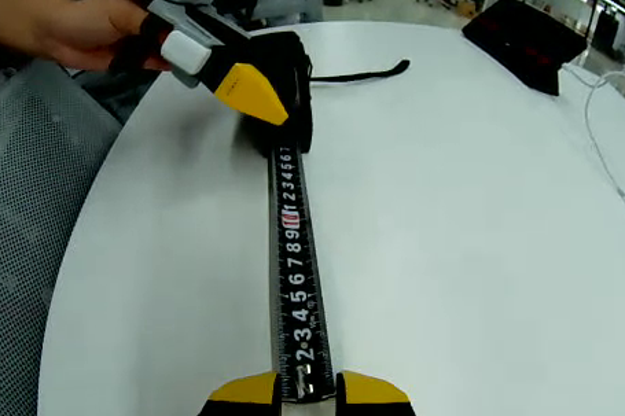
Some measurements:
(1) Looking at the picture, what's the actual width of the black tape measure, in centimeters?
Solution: About 2.2 centimeters.
